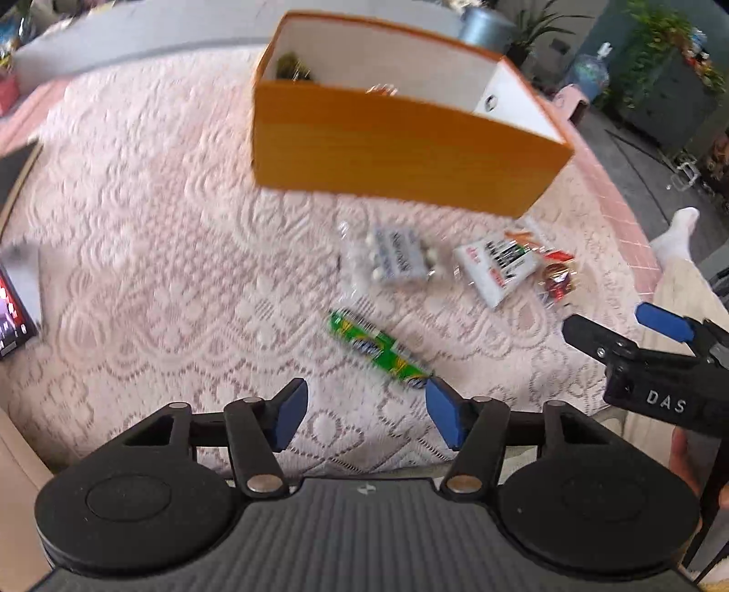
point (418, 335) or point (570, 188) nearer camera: Point (418, 335)
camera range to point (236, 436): 7.8cm
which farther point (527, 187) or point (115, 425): Point (527, 187)
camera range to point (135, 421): 19.1cm
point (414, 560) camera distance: 4.2cm
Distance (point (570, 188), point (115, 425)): 61.5cm
